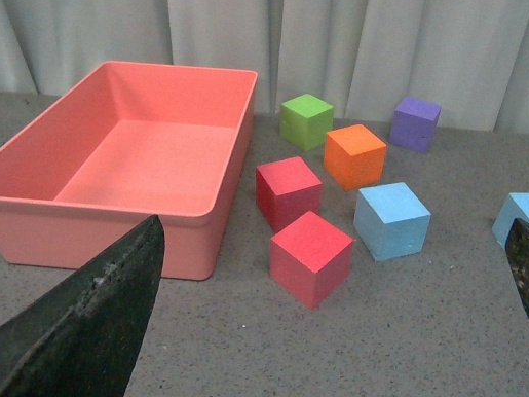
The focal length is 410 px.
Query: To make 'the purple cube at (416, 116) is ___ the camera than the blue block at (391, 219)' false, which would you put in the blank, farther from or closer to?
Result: closer to
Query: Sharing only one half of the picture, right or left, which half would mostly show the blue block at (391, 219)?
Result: right
